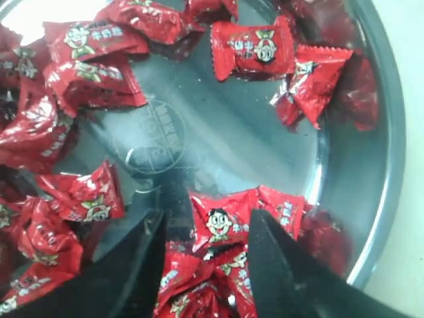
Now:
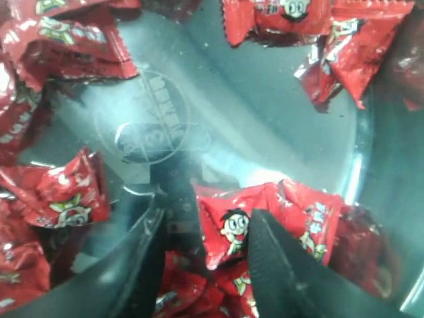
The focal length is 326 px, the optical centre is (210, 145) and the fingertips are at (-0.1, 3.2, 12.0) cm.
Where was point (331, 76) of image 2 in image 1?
[295, 105]
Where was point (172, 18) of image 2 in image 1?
[173, 59]
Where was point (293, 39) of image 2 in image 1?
[266, 75]
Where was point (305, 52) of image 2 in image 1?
[277, 85]
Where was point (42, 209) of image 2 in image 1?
[75, 206]
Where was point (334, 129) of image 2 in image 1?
[300, 145]
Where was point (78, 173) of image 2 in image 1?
[102, 179]
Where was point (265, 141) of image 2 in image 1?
[246, 154]
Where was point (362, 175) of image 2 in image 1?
[322, 181]
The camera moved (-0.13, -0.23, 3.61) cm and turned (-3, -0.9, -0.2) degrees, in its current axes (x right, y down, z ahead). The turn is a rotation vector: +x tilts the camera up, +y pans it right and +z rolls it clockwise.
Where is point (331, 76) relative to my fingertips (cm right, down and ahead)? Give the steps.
Match in image 1: (295, 105)
Lens distortion: small
With the camera's turn undone = (295, 105) rotated by (3, 0.9, 0.2) degrees = (301, 88)
Parallax in x = 301 − 331 = -30 px
Pixels from centre = 301 − 210 = 91 px
Depth = (focal length × move right − pixels from centre × move ahead) / parallax = (326 × (-0.13) − 91 × 3.61) / (-30) = (-42.38 − 328.51) / (-30) = -370.89 / (-30) = 12.4 cm
Right of the camera = (x − centre x) × depth / focal length = (331 − 210) × 12.4 / 326 = 4.6 cm
Down from the camera = (y − centre y) × depth / focal length = (76 − 145) × 12.4 / 326 = -2.6 cm
Offset = (right, down, depth) − fingertips = (4.6, -2.6, 12.4) − (-0.1, 3.2, 12.0) = (4.7, -5.8, 0.4) cm
If I closed now, would that point be between the fingertips? no
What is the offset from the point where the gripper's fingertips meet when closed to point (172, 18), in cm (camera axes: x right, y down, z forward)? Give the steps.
Match in image 1: (173, 59)
Lens distortion: small
With the camera's turn undone = (173, 59) rotated by (3, 0.9, 0.2) degrees = (178, 41)
Parallax in y = 41 − 18 = 23 px
Pixels from centre = 41 − 145 = -104 px
Depth = (focal length × move down − pixels from centre × move ahead) / parallax = (326 × (-0.23) − (-104) × 3.61) / 23 = (-74.98 − (-375.44)) / 23 = 300.46 / 23 = 13.1 cm
Right of the camera = (x − centre x) × depth / focal length = (172 − 210) × 13.1 / 326 = -1.5 cm
Down from the camera = (y − centre y) × depth / focal length = (18 − 145) × 13.1 / 326 = -5.1 cm
Offset = (right, down, depth) − fingertips = (-1.5, -5.1, 13.1) − (-0.1, 3.2, 12.0) = (-1.4, -8.3, 1.1) cm
If I closed now, would that point be between the fingertips? no
